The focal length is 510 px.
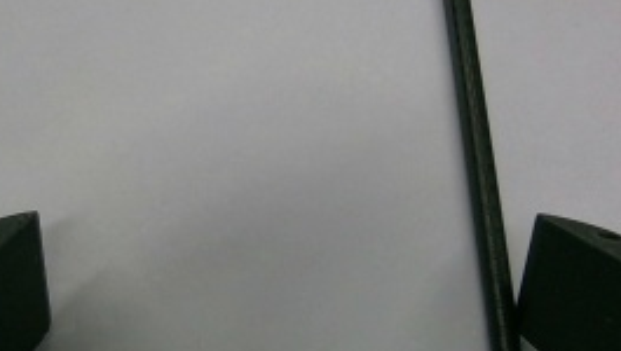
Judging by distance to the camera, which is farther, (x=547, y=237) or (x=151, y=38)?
(x=151, y=38)

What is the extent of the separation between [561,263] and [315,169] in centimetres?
5.2

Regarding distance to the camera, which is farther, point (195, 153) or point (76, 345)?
point (195, 153)

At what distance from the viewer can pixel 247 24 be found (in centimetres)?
13.5

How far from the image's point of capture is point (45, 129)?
0.373ft

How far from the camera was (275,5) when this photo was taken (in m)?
0.139

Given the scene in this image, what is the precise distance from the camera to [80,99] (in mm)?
119

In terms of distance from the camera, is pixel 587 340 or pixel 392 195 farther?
pixel 392 195

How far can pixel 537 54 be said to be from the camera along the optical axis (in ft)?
0.459

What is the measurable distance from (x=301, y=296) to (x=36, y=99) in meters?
0.079

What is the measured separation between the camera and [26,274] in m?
0.073

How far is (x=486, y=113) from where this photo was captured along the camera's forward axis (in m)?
0.129

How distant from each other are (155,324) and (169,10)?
0.084m

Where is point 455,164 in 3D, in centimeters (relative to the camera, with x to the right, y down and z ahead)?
(3.2, -0.2, 12.2)

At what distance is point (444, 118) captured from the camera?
127 millimetres

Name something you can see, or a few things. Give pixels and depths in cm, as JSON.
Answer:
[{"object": "thin black rod", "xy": [479, 188], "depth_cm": 11.9}]

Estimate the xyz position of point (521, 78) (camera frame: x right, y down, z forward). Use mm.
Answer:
(51, -24, 136)

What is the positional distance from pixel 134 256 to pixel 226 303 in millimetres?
22
